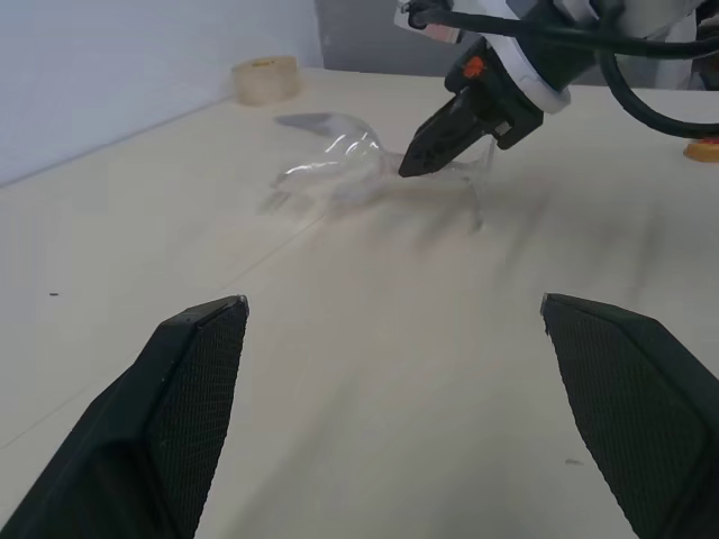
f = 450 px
Find the depth of the spot at pixel (x=555, y=218).
About 309 mm

Estimate the camera's range to the spot at pixel (x=234, y=210).
About 372 mm

Which is nearer to us in this shot, the spot at pixel (x=667, y=520) or the spot at pixel (x=530, y=189)?
The spot at pixel (x=667, y=520)

If I'm looking through this camera, how far away is the spot at pixel (x=528, y=234)?
About 297 mm

